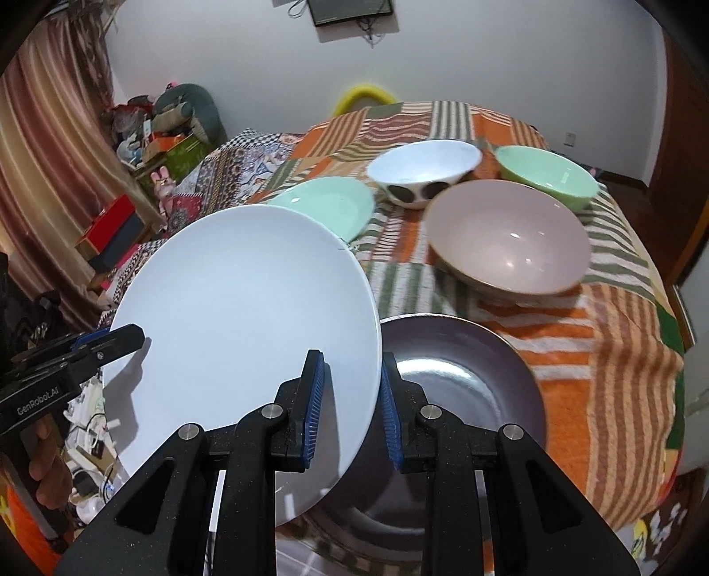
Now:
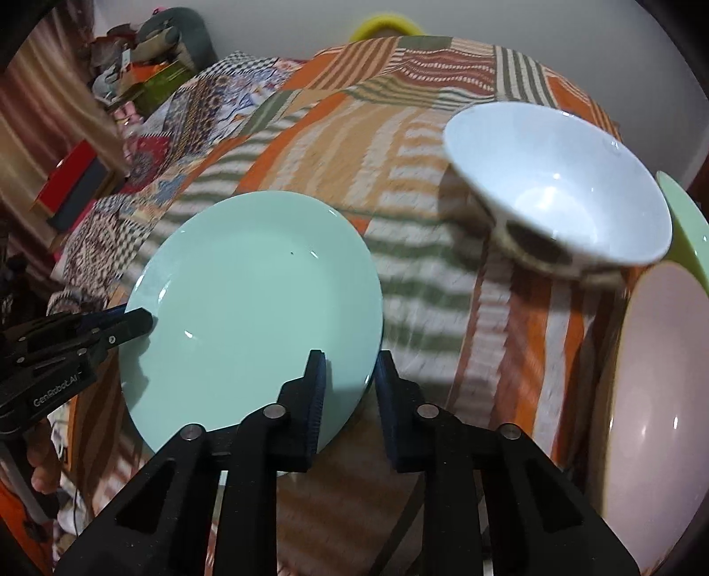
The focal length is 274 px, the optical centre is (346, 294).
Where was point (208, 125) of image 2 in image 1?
[233, 187]
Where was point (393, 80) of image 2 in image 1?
[361, 145]
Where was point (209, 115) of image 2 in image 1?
[233, 180]
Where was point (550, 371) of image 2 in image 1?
[421, 238]
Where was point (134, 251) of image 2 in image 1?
hidden
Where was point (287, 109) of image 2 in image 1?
[294, 173]
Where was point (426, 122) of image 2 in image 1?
hidden
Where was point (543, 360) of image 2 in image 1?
[417, 236]
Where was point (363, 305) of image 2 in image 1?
[340, 236]
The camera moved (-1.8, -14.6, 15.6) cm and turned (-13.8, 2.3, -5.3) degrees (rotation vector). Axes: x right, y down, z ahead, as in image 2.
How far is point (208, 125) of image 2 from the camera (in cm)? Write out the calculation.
Match in image 1: (233, 187)
Lens distortion: too large to triangulate
Depth by eye ~ 54.0 cm
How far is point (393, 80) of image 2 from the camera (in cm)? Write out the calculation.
Match in image 1: (361, 145)
Lens distortion: too large to triangulate
Depth by eye ~ 29.0 cm
